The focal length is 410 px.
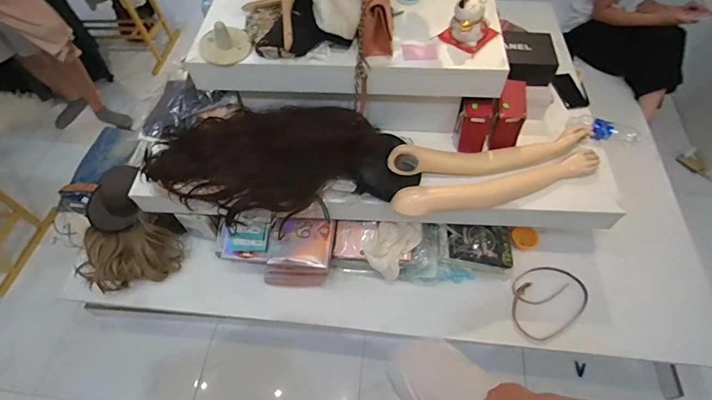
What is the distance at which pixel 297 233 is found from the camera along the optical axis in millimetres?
1271

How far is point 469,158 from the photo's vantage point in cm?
122.1

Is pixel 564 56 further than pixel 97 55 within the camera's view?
No

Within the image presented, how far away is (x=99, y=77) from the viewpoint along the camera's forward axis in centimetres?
234.3

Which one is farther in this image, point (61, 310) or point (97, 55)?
point (97, 55)

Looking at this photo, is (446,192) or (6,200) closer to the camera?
(446,192)

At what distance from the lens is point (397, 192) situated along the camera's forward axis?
115.4cm

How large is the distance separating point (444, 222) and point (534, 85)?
0.548 metres

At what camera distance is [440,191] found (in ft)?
3.854

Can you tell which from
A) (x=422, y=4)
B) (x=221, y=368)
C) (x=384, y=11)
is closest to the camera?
(x=384, y=11)

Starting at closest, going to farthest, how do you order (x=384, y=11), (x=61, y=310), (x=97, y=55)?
(x=384, y=11) → (x=61, y=310) → (x=97, y=55)

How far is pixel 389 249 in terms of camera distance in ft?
4.258

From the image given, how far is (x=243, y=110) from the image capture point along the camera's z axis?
4.320 feet

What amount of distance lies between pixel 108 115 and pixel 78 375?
4.092 ft

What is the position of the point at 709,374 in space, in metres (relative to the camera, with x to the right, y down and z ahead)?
(1.101, 0.543, 1.271)

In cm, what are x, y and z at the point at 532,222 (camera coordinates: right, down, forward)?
(54.0, 6.9, 124.8)

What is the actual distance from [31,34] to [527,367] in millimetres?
2173

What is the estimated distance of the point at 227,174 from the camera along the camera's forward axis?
45.45 inches

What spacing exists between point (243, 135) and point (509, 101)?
78.2 cm

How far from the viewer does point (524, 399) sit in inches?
22.30

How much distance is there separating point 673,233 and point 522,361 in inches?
25.89

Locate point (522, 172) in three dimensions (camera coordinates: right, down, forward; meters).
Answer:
(0.470, -0.078, 1.151)

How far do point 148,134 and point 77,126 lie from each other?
3.613 ft
